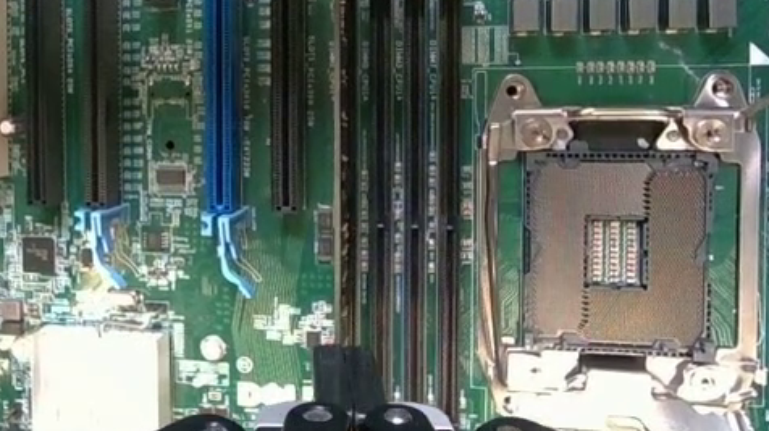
If something struck the empty processor socket @ (617, 247) on its right as seen in the photo, would the empty processor socket @ (617, 247) move toward the middle or the edge of the frame?
1: the middle
2: the edge
=> 1
With pixel columns counted from the left edge, is the centre column minus the empty processor socket @ (617, 247)'s column positive or negative?
1: positive
2: negative
=> 2
